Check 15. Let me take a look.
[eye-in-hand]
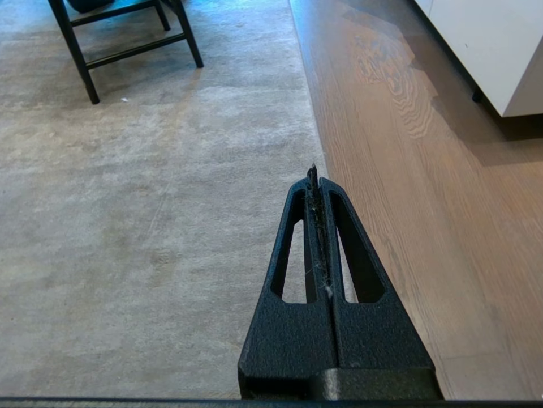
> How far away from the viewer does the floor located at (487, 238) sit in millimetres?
846 millimetres.
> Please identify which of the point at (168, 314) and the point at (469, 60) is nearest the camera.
The point at (168, 314).
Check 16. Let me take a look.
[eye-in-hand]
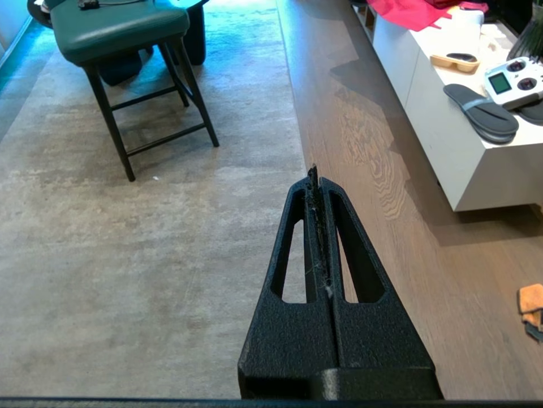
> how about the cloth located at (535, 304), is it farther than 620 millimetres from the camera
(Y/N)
Y.
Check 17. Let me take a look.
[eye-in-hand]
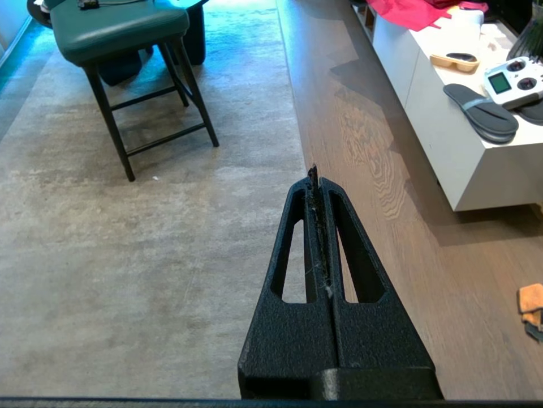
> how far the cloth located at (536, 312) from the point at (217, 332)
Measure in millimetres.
994 millimetres.
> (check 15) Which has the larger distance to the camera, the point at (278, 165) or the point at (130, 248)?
The point at (278, 165).
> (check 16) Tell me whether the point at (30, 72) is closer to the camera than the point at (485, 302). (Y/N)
N.
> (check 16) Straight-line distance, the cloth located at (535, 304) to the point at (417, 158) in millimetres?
722 millimetres.
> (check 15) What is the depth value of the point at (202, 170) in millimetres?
1054 millimetres.
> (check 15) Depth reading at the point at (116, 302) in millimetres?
815 millimetres.
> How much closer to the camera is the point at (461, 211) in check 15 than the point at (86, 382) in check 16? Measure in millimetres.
181 millimetres.
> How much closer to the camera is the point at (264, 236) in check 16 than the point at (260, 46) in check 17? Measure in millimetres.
872 millimetres.
